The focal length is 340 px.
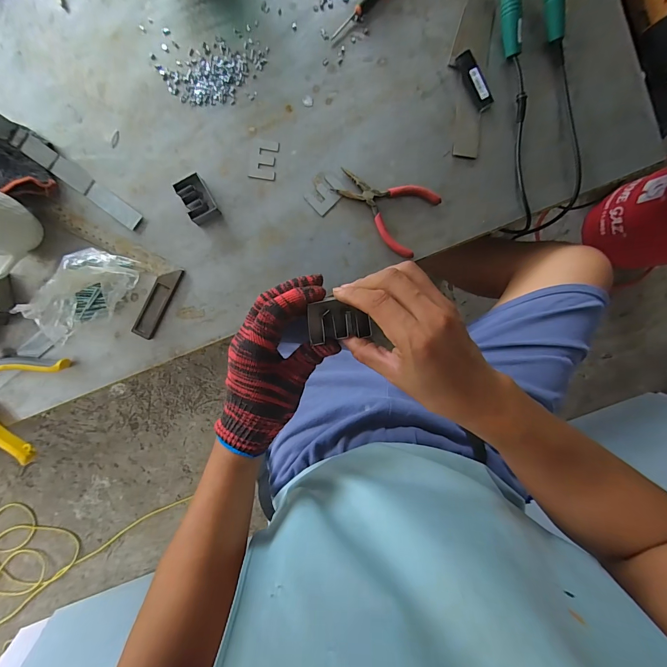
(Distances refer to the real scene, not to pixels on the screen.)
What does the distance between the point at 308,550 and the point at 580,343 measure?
0.46 meters

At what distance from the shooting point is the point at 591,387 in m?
1.38

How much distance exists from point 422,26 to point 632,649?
0.68 meters

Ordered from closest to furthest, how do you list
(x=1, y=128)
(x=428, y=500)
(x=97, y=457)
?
1. (x=428, y=500)
2. (x=1, y=128)
3. (x=97, y=457)

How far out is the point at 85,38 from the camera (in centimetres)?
45.9

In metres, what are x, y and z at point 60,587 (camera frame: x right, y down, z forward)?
(-1.036, 0.965, 1.286)

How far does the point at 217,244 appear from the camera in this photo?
0.49m

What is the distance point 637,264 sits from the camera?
1.11 meters

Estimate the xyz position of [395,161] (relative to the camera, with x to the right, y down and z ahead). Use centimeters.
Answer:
(9.0, -25.1, 49.5)

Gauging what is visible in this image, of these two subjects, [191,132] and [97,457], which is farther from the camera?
[97,457]

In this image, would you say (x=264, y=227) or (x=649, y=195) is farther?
(x=649, y=195)

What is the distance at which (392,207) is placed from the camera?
0.50 metres

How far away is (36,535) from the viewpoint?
1258mm

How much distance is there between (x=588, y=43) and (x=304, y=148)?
1.472 feet

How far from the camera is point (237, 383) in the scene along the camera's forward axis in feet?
0.98

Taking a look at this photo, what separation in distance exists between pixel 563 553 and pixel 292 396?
262 mm

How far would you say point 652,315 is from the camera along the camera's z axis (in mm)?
1318

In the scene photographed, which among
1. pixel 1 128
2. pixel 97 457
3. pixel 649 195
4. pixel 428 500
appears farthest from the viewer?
pixel 97 457

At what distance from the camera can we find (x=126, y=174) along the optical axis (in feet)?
1.57

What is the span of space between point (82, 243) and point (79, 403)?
101.5cm

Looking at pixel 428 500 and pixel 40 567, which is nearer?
pixel 428 500

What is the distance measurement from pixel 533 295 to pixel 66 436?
5.039 feet

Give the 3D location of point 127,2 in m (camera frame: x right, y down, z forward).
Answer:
(-0.279, -0.449, 0.459)
